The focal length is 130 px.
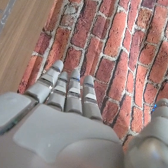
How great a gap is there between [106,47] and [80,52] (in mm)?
109

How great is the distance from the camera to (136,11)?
2.034 feet

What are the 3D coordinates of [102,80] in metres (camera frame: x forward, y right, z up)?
(0.540, 0.076, 0.014)

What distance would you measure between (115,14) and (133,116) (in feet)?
1.333

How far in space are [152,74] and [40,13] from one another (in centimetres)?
53.9

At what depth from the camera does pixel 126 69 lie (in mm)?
556

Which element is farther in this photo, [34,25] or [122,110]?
[122,110]

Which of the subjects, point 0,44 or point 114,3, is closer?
point 0,44

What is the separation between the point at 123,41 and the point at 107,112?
283 mm

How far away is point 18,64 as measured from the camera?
410mm

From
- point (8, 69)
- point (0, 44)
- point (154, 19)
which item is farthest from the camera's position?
point (154, 19)

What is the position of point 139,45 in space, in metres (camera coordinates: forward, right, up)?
(0.626, 0.264, 0.171)

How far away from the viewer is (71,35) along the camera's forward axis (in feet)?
1.775

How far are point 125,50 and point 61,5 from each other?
1.064 ft

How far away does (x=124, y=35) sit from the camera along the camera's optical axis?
0.557m

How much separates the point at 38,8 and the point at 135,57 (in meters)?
0.448

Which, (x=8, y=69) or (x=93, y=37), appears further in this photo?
(x=93, y=37)

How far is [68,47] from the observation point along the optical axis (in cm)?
53.9

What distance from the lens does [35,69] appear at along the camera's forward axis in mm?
536

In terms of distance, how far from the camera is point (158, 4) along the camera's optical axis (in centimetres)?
63.7

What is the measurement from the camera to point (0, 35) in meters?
0.261

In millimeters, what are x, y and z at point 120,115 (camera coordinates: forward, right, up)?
(545, 150, -123)

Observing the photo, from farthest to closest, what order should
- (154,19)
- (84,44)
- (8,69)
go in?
(154,19) → (84,44) → (8,69)
